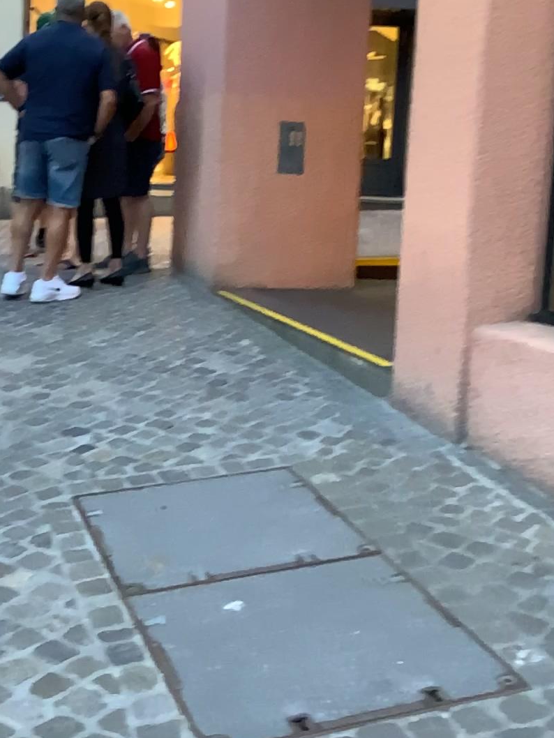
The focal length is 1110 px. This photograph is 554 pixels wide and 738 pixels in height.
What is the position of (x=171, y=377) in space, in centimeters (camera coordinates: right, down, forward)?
(-43, 3, 455)

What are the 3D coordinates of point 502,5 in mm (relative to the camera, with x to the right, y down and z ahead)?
(762, -1229, 3688)

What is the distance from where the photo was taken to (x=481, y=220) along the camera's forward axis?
3.85 metres

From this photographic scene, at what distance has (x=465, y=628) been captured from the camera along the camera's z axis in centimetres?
261

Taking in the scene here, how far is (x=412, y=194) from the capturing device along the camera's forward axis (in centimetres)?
405

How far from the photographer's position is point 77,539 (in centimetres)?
309

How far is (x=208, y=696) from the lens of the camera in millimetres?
2334

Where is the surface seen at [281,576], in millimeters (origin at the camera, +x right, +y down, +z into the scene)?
(12, 528, 2887)

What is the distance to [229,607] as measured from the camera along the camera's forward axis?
2.72 meters

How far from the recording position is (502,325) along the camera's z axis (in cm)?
379

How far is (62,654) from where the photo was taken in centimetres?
250

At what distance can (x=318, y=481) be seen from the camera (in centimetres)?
350
